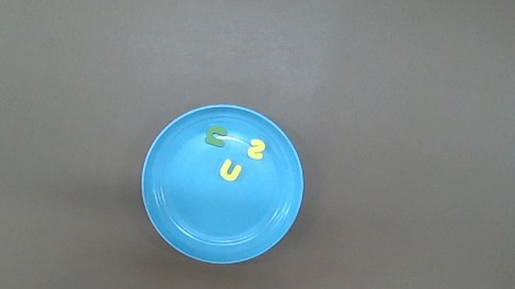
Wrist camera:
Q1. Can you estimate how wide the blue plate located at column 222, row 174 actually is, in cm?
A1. 19.8 centimetres

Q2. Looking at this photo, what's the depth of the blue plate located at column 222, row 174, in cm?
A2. 54.1 centimetres

